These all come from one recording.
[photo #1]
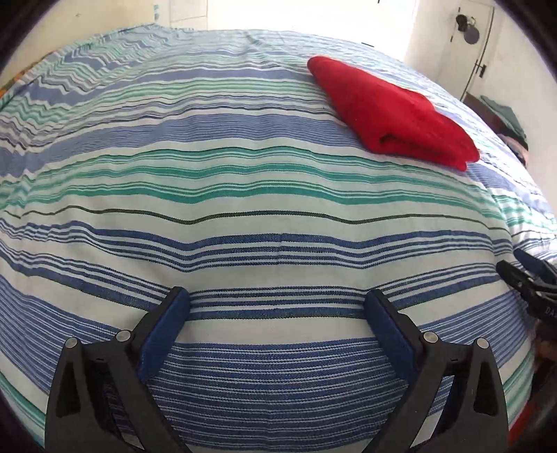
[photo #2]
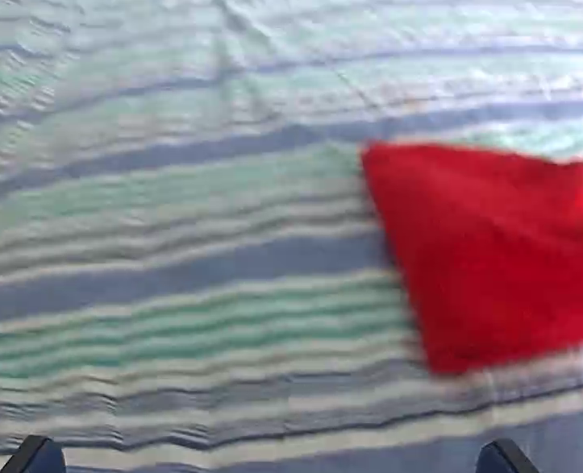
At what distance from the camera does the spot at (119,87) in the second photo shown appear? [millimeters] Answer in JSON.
{"result_mm": 759}
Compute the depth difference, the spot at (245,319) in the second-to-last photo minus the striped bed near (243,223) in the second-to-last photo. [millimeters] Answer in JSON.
{"result_mm": -27}
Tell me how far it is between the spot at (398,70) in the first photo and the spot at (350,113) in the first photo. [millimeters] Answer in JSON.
{"result_mm": 739}
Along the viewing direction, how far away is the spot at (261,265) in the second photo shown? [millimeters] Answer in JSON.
{"result_mm": 412}
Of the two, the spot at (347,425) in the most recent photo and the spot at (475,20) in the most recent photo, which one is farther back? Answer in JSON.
{"result": "spot at (475,20) in the most recent photo"}
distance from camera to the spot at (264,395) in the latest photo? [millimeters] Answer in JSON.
{"result_mm": 313}
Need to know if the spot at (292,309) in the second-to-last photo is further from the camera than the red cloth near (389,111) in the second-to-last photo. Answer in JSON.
{"result": false}
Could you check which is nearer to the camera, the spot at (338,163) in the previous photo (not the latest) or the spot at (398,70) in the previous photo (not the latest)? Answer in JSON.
{"result": "spot at (338,163) in the previous photo (not the latest)"}
